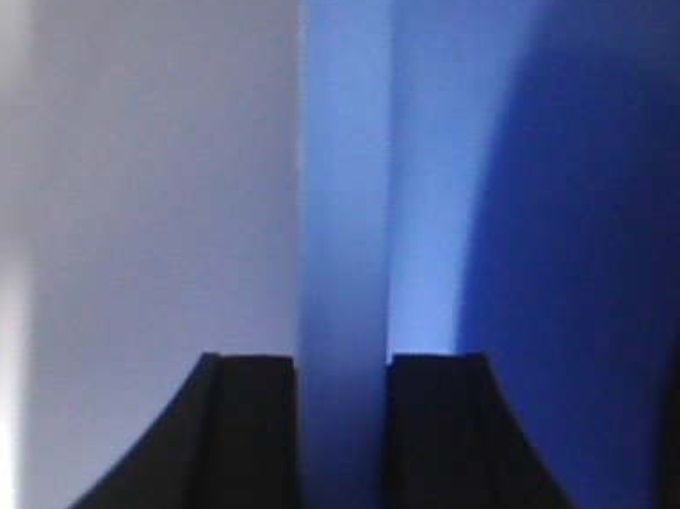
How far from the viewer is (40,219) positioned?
0.617ft

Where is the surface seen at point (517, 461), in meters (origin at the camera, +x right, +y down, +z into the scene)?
(0.016, 0.019, 0.083)

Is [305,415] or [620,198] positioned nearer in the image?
[305,415]

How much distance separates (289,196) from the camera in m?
0.211

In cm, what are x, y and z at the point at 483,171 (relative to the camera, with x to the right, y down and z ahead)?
(3.1, -1.8, 18.7)

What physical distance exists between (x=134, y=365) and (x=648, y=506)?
0.399 ft

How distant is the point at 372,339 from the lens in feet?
0.296

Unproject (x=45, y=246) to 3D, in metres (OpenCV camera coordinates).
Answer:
(-0.063, -0.002, 0.189)

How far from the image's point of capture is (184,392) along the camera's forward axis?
0.094m

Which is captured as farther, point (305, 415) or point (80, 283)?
point (80, 283)

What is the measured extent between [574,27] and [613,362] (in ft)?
0.260

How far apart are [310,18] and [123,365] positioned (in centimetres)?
12.6

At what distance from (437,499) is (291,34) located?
15.6 cm

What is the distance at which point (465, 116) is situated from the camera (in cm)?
18.5

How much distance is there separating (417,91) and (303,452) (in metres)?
0.108

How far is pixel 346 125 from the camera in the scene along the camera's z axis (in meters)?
0.090

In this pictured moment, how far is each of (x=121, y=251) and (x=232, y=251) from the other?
0.083ft

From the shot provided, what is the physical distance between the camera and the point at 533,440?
7.80 inches

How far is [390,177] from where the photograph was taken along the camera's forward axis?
175mm

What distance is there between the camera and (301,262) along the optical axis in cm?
9.1
